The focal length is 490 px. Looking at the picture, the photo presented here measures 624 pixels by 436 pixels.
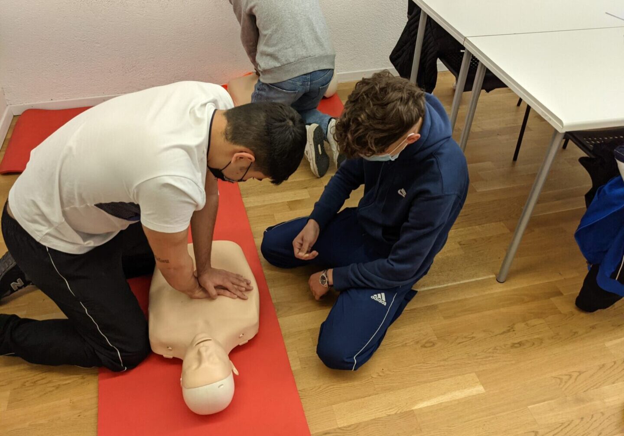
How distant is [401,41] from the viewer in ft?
7.61

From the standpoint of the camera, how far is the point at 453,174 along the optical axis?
1378 millimetres

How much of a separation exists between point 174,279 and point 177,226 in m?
0.28

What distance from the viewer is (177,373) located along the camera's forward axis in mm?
1514

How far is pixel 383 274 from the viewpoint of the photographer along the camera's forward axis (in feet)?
4.96

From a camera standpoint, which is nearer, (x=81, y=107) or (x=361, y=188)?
(x=361, y=188)

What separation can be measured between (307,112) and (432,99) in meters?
1.00

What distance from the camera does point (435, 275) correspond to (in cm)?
187

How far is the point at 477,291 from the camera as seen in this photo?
1808 mm

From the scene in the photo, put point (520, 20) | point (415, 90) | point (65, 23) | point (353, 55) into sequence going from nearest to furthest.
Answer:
point (415, 90) < point (520, 20) < point (65, 23) < point (353, 55)

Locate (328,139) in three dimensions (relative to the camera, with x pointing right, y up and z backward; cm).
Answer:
(7, 36, -227)

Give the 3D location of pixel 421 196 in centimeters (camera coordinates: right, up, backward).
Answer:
(31, 6, -140)

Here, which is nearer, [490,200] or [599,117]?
[599,117]

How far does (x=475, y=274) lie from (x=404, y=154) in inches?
28.3

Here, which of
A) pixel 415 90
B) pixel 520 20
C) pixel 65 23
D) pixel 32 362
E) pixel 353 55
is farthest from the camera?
pixel 353 55

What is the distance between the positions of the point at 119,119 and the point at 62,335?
73 centimetres

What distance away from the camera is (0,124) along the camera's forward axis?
2436 millimetres

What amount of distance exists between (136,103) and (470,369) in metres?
1.25

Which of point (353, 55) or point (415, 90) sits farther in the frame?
point (353, 55)

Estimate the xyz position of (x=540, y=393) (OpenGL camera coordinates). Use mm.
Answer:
(697, -536, -1504)

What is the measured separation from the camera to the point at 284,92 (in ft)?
6.84

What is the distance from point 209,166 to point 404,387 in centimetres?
89

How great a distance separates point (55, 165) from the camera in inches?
45.5
